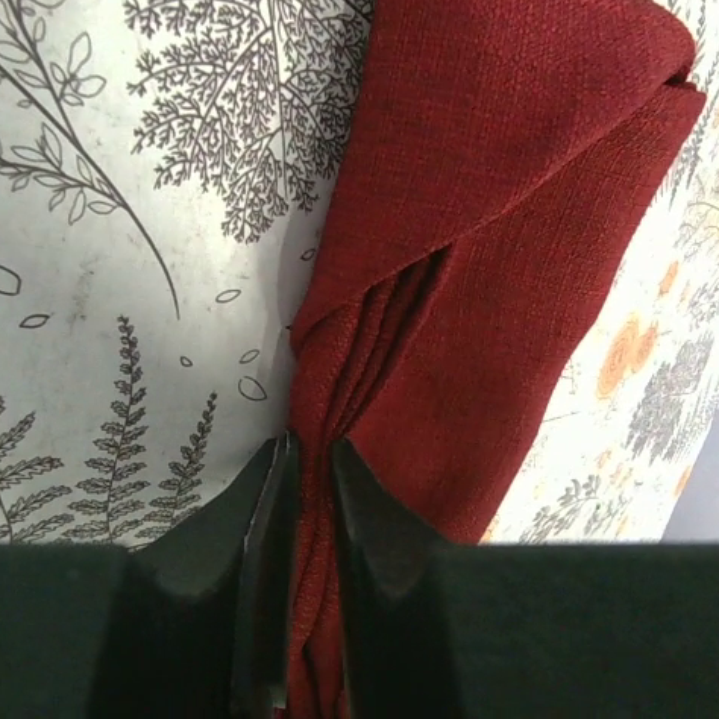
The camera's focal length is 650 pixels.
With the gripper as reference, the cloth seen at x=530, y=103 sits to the right.
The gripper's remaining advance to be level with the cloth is 3.7 cm.
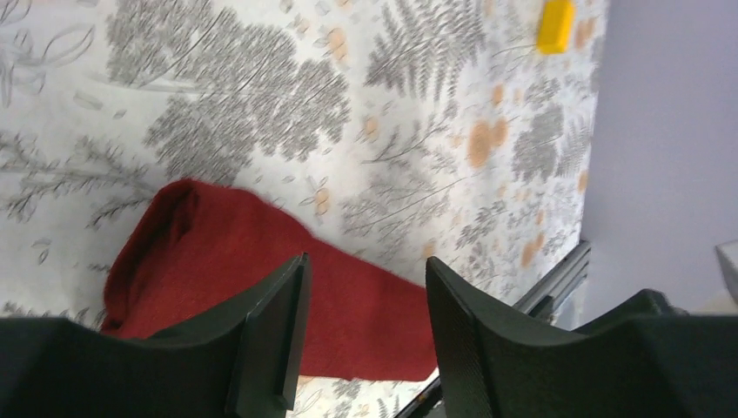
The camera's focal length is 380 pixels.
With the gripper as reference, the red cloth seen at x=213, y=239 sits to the left.
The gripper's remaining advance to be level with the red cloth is 2.4 cm.
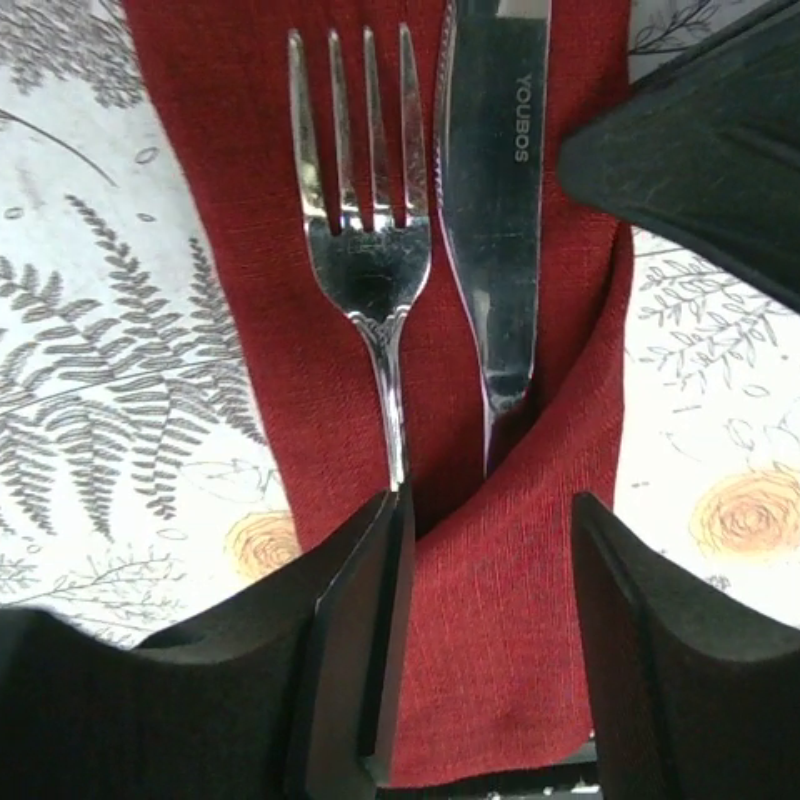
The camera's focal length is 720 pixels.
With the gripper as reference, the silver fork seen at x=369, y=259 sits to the left.
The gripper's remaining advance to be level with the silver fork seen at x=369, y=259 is 4.7 cm.
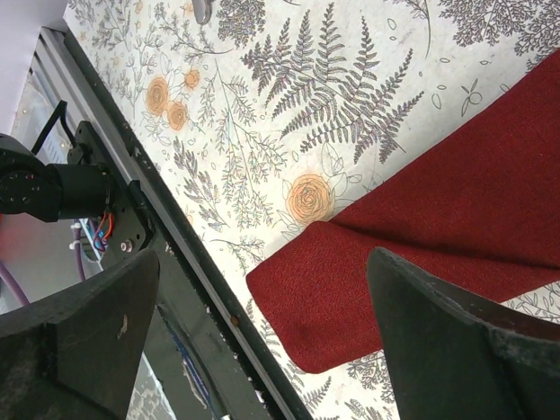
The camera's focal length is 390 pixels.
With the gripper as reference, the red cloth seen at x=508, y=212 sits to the right.
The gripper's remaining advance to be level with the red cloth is 3.9 cm.
